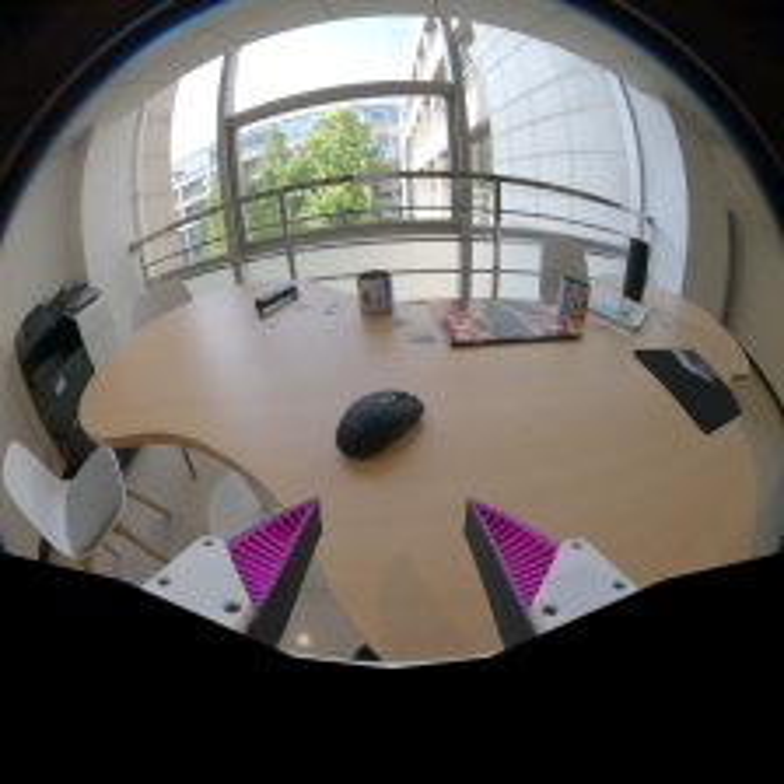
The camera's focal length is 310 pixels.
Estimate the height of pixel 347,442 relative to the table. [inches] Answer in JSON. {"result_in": 0.8}
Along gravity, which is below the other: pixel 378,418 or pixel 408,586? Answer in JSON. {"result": "pixel 408,586"}
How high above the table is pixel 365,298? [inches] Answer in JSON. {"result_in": 1.6}
